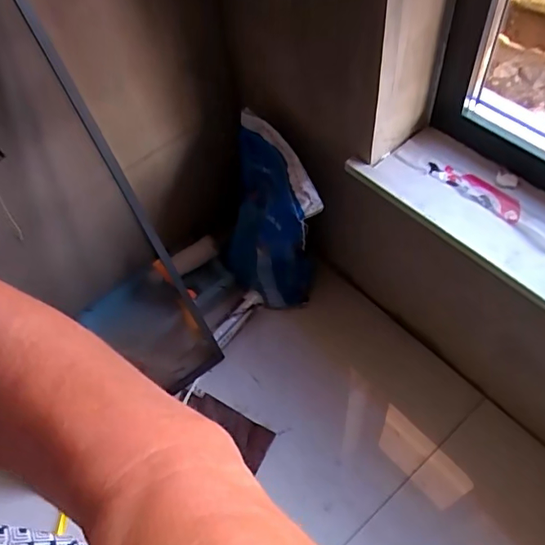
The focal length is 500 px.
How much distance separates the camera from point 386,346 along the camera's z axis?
1.505 meters

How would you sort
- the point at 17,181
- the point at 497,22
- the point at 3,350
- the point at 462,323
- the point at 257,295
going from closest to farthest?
the point at 3,350 < the point at 497,22 < the point at 17,181 < the point at 462,323 < the point at 257,295

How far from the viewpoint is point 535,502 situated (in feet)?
4.335

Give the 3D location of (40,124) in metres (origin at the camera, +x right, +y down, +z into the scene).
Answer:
(-0.457, -0.291, 0.999)

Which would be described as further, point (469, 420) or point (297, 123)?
point (469, 420)

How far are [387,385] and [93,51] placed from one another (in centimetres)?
119.7

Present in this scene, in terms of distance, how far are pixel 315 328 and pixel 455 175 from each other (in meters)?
0.638

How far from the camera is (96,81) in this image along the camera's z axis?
1.187 m

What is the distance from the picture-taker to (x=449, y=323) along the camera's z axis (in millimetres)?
1317

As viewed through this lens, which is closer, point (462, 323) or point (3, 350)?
point (3, 350)

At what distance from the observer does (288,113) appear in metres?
1.203

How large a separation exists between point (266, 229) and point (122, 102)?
46.5 cm

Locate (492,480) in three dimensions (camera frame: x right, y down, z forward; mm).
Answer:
(615, 583, 1405)

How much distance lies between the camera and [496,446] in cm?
136.2

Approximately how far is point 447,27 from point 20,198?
37.66 inches

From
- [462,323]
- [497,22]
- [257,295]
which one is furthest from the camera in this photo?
[257,295]

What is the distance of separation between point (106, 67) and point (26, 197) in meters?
0.346

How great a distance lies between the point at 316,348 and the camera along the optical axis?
1.554m

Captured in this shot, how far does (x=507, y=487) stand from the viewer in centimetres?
137.6

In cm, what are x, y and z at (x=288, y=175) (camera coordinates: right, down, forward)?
(3.8, -22.7, 118.4)

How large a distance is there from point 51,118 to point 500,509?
1499 millimetres

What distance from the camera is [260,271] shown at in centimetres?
141.8

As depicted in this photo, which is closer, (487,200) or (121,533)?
(121,533)
